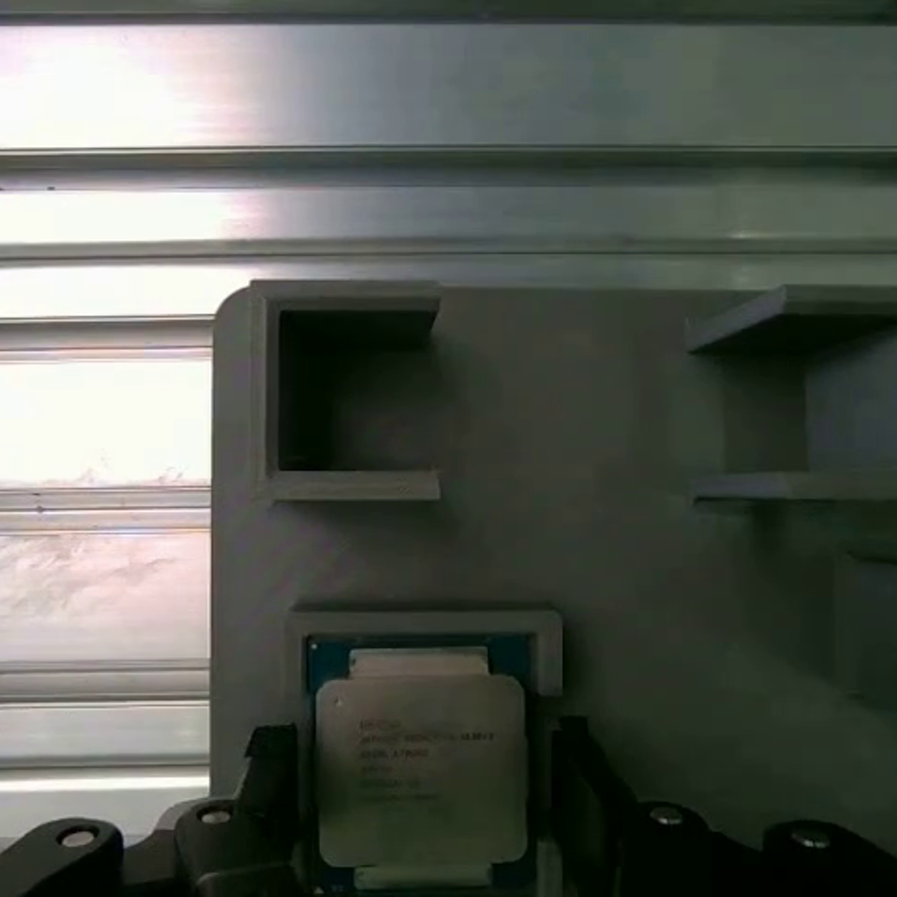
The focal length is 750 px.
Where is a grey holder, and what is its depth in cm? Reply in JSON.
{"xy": [841, 374], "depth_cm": 15.5}
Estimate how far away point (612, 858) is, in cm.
11.4
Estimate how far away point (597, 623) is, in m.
0.167
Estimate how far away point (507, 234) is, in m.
0.176
